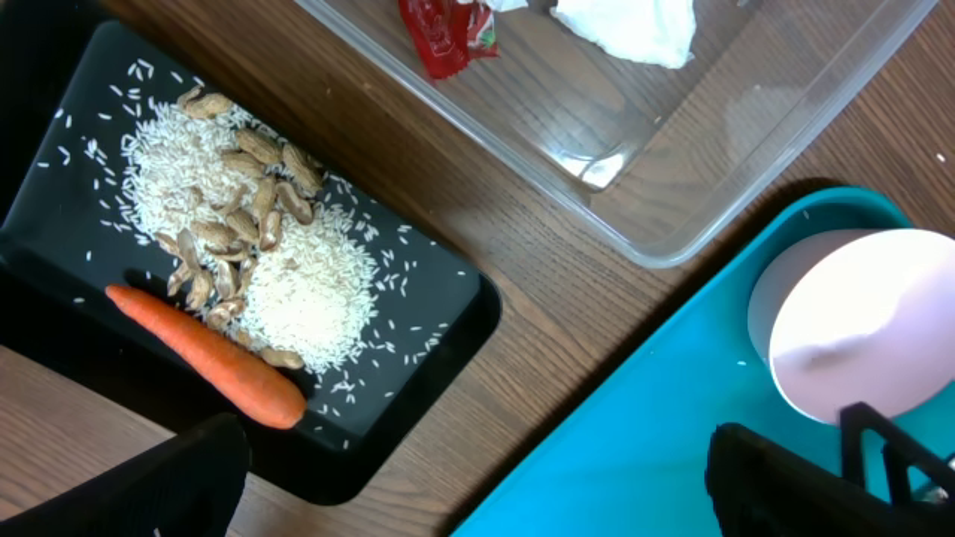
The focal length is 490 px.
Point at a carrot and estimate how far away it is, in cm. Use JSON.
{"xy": [243, 378], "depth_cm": 29.3}
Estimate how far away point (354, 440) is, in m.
0.335
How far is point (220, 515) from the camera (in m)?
0.086
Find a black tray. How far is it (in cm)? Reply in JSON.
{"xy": [67, 52], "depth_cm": 24.6}
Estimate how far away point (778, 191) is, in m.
0.291
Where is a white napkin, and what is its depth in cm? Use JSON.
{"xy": [642, 29], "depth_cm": 24.7}
